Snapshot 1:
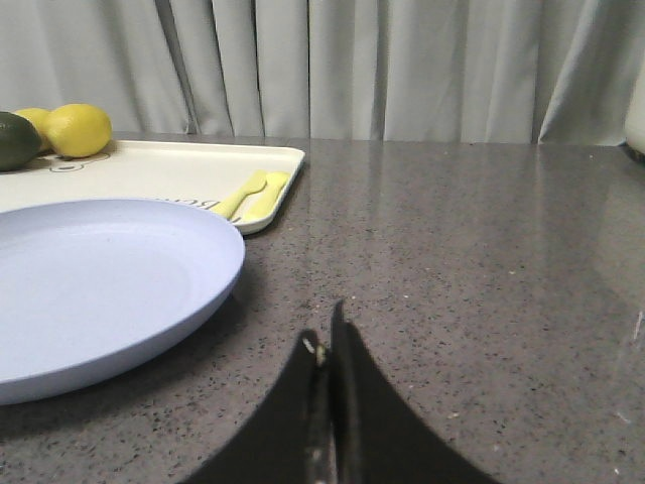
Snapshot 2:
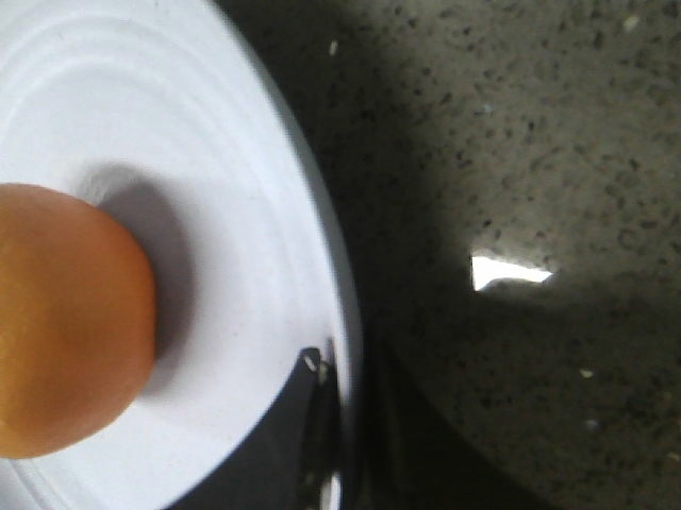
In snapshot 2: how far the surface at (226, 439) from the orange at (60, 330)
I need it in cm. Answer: 5.5
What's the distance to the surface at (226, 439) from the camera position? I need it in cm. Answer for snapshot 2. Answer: 14.9
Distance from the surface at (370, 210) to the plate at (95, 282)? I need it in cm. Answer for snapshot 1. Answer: 25.1
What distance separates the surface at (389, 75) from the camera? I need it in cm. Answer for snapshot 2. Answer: 12.7
